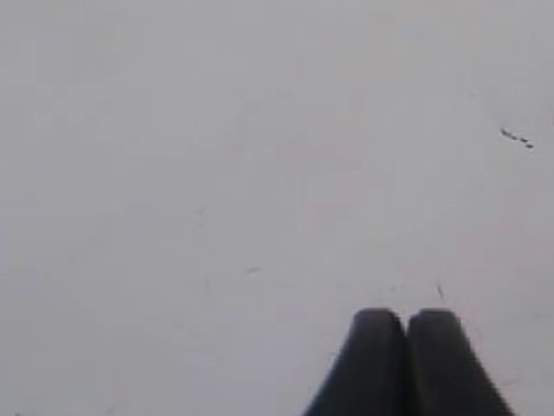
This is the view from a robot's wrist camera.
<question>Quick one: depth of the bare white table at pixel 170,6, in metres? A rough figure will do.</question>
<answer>It's about 0.41 metres away.</answer>
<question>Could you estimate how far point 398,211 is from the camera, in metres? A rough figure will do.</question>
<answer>Point 398,211 sits about 0.30 metres away.</answer>
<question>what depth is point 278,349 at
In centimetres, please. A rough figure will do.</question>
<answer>Depth: 28 centimetres.</answer>
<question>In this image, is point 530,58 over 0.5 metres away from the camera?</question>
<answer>No.</answer>
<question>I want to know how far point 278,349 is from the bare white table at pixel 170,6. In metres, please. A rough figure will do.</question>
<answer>It's about 0.19 metres.</answer>
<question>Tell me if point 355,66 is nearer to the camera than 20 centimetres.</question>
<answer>No.</answer>
